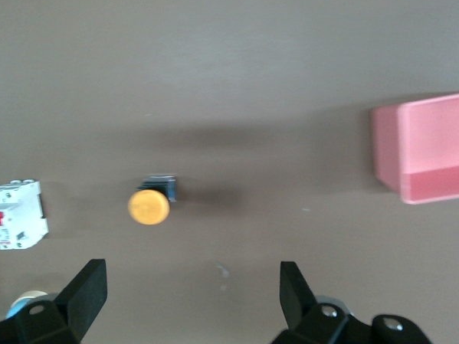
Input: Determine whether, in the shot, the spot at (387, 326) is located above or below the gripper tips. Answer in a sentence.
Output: In the shot, the spot at (387, 326) is below the gripper tips.
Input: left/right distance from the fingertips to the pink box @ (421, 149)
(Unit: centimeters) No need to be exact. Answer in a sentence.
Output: The arm's lateral step to align the jaws with the pink box @ (421, 149) is 27cm to the right.
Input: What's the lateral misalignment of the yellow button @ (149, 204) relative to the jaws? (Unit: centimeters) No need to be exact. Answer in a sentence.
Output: The left-right offset of the yellow button @ (149, 204) with respect to the end effector is 6cm to the left.
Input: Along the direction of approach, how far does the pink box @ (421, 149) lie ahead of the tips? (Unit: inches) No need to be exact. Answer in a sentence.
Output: Moving straight along its axis, the tool tip reaches the level of the pink box @ (421, 149) after 8in.
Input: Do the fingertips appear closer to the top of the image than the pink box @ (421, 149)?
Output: No.
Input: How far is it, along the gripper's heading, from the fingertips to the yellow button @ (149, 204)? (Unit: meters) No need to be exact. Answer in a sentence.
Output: Depth-wise, along the approach, the yellow button @ (149, 204) lies in front of the fingers by 0.15m.
